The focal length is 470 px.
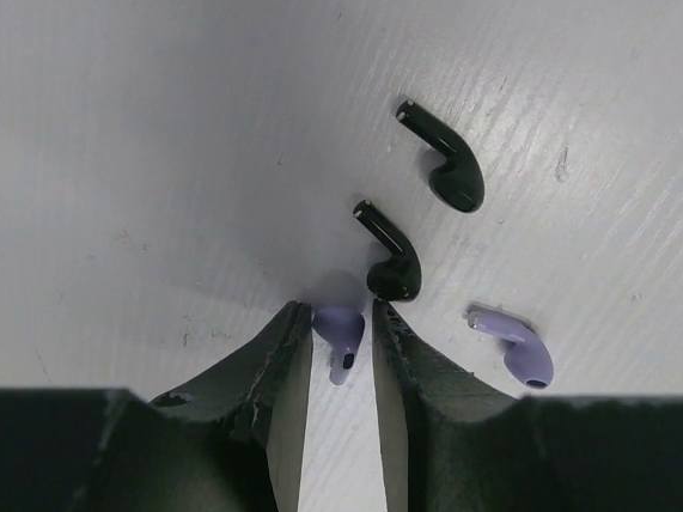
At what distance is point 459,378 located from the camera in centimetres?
8.4

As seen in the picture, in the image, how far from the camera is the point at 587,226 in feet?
0.444

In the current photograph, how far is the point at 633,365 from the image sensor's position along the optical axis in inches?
6.33

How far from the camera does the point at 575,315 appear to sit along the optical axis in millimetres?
151

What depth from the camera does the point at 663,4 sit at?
0.353 feet

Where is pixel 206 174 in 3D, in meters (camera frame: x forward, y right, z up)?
(0.128, -0.037, 0.023)

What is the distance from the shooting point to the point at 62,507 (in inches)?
1.15

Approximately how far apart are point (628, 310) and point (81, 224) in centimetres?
17.1

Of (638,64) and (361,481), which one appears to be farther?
(361,481)

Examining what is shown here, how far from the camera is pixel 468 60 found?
0.114 meters

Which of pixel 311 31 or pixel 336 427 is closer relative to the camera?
pixel 311 31

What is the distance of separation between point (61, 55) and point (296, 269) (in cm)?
8.2

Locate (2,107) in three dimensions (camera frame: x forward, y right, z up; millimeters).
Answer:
(120, -88, 39)

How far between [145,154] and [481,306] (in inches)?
4.30

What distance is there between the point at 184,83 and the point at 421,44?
0.059 metres

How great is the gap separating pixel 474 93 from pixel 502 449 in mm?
102

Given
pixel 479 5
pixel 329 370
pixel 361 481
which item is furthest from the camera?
pixel 361 481

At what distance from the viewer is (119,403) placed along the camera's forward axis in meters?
0.033

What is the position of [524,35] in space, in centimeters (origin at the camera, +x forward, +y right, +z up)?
(11.1, 4.4, 5.3)

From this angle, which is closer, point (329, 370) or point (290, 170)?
point (290, 170)

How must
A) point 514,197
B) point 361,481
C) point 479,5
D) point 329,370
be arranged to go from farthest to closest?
point 361,481, point 329,370, point 514,197, point 479,5

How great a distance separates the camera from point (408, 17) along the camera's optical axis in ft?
0.358

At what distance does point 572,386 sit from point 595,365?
0.011m
